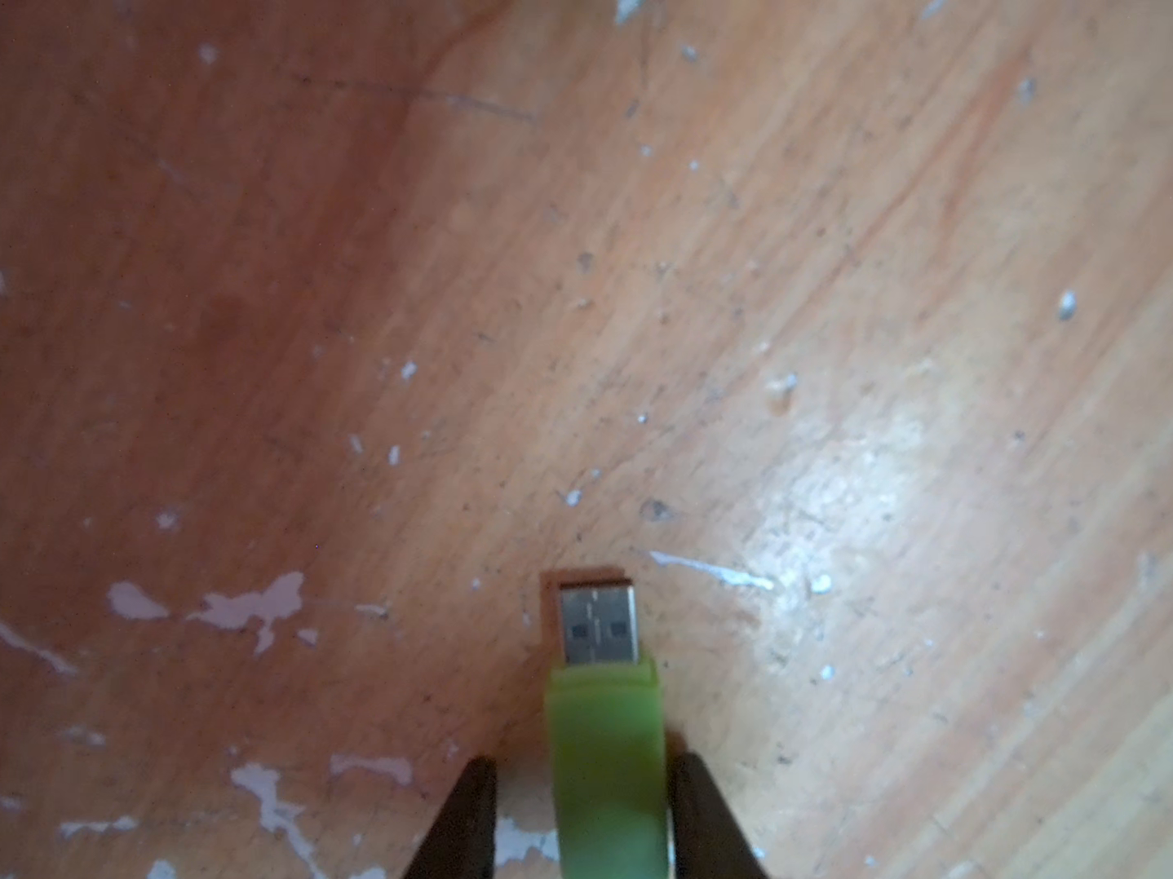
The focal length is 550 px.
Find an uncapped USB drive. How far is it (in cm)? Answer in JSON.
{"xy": [608, 788], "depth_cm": 8.5}
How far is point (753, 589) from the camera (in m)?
0.09
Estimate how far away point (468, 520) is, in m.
0.09
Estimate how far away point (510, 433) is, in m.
0.08
